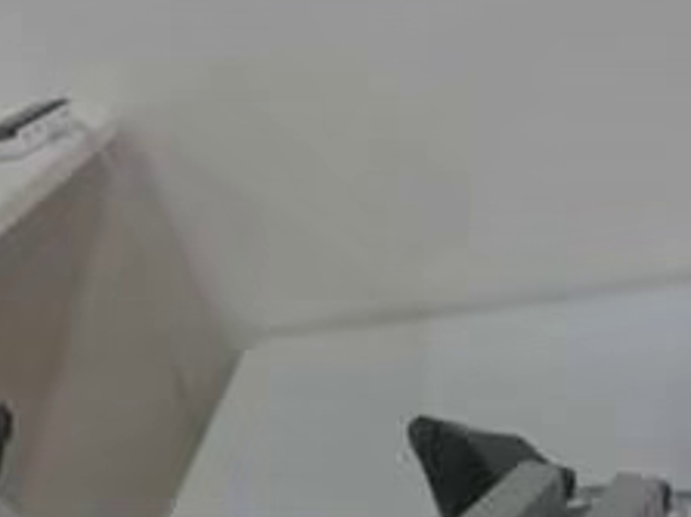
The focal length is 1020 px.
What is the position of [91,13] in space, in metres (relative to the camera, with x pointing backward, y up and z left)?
(-0.750, 0.187, 0.194)

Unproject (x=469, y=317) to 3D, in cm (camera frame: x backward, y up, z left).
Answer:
(-77.4, -4.1, -8.6)

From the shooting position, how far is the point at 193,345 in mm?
844

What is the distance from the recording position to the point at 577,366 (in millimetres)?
686

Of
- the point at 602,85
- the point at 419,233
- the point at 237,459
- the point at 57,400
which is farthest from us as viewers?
the point at 57,400

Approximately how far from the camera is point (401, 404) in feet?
2.253

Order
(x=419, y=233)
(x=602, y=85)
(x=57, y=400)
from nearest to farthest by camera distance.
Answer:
(x=602, y=85), (x=419, y=233), (x=57, y=400)

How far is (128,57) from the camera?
75.9cm

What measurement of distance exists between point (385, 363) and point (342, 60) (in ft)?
0.717

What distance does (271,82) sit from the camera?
75.2cm

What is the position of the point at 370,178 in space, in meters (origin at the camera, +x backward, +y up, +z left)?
(-0.769, 0.061, -0.016)

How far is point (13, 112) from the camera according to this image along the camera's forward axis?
73.8 centimetres

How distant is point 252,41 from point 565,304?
0.293 metres

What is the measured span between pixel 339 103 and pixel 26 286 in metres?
0.316

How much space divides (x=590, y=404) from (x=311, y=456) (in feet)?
0.556

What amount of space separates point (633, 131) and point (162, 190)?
13.63 inches

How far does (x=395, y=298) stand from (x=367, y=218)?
67 mm

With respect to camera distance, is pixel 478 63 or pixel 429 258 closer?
pixel 478 63

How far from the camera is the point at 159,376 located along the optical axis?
0.861 m

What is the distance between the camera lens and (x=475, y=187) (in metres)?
0.760

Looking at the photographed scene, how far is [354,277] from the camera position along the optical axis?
80.0cm

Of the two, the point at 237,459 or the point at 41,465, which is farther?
the point at 41,465

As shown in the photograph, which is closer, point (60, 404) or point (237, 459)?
point (237, 459)
